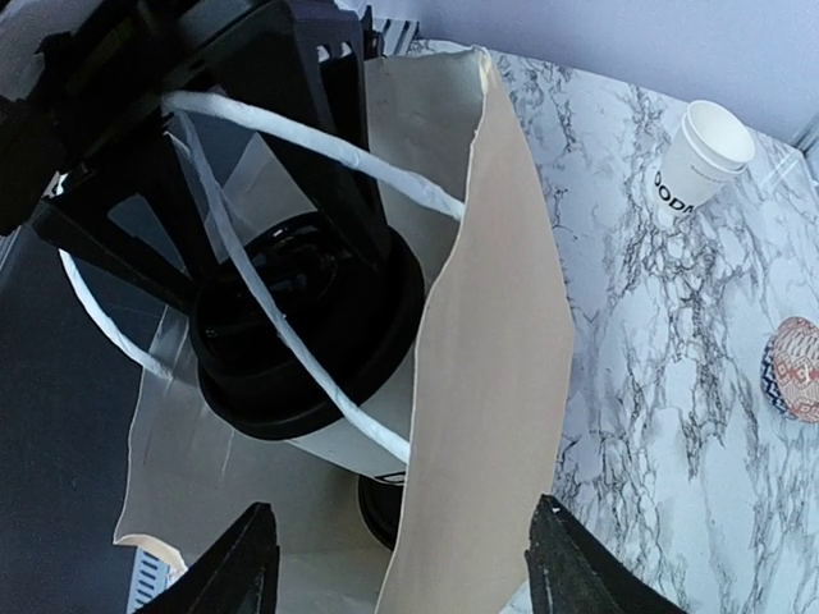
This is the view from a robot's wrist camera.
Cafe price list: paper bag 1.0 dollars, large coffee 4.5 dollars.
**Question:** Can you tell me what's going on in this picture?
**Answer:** A black gripper holds a cup with a black lid inside an open paper bag with white handles, beside a marble-patterned surface with a white cup and a patterned round object on it.

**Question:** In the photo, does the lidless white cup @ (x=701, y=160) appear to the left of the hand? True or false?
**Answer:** false

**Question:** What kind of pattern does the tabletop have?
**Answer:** Grey marble veining on white

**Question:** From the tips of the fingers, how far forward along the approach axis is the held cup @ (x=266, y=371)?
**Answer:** ~35 mm

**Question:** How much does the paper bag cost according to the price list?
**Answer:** The paper bag costs 1.0 dollars.

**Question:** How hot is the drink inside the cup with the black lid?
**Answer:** Can't tell from the photo

